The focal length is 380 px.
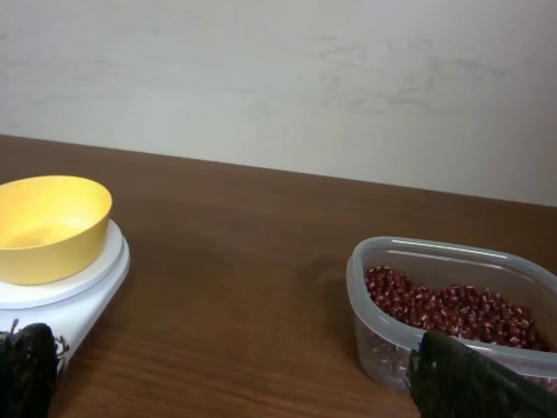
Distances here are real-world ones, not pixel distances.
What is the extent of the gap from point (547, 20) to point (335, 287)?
1.431 ft

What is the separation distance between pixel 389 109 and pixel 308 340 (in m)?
0.385

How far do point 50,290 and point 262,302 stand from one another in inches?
7.18

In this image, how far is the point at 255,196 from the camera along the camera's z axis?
539mm

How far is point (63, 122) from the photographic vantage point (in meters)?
0.627

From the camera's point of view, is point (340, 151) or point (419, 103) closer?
point (419, 103)

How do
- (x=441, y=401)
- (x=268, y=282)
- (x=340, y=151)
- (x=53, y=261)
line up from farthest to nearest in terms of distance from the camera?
(x=340, y=151) > (x=268, y=282) > (x=53, y=261) > (x=441, y=401)

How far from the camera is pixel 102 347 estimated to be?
0.285 meters

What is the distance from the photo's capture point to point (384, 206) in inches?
21.92

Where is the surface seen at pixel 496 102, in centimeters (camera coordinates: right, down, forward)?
(30.2, -14.8, 55.6)

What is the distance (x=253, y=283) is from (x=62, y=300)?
174 mm

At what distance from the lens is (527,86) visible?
0.543 meters

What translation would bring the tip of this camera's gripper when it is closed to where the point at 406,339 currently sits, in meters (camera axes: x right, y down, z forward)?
(0.089, 0.047, 0.149)

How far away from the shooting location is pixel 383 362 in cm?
27.9

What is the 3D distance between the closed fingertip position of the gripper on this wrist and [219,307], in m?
0.257

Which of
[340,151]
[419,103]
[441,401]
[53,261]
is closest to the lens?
[441,401]

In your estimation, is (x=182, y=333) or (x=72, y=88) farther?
(x=72, y=88)

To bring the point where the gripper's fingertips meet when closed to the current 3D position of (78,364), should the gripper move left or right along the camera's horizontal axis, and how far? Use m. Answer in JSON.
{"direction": "left", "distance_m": 0.141}

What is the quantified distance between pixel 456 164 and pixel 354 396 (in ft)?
1.437

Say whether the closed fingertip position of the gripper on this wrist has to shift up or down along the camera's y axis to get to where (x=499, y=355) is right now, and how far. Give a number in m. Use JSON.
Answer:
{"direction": "down", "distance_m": 0.052}

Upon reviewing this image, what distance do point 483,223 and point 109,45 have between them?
0.606m

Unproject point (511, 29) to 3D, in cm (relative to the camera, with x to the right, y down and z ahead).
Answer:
(29.6, -23.0, 51.2)

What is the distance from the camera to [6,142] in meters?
0.620

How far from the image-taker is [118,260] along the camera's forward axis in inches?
13.20

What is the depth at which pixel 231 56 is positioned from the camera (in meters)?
0.554

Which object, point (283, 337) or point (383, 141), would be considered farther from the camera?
point (383, 141)

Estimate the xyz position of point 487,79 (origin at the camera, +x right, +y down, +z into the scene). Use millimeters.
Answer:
(284, -177, 543)
